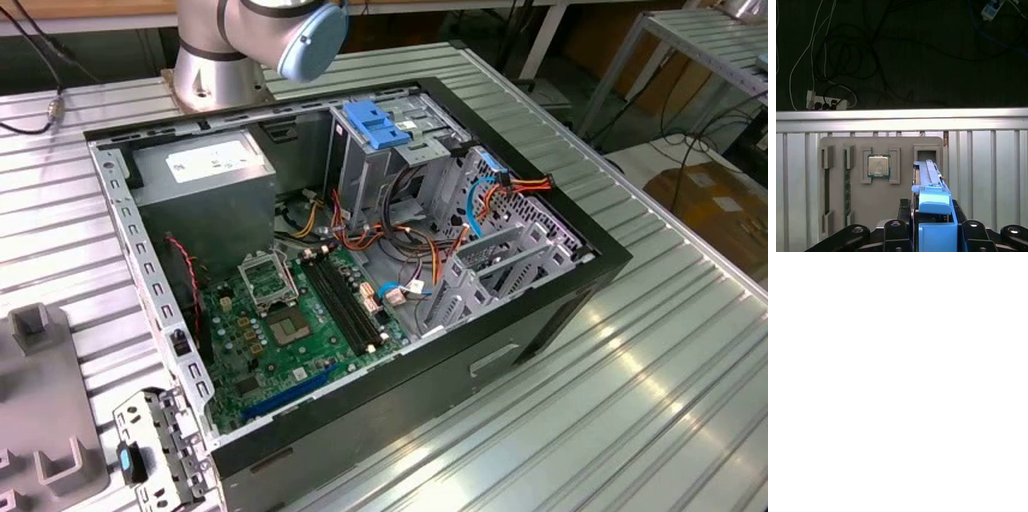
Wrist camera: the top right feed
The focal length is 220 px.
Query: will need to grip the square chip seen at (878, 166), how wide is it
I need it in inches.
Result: Approx. 1.4 in
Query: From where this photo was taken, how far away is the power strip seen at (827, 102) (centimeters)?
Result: Approx. 121.7 cm
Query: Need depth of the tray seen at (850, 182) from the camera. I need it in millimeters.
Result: Approx. 364 mm
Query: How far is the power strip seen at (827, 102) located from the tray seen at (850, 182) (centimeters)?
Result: Approx. 96.0 cm
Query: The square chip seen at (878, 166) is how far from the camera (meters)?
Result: Approx. 0.355 m
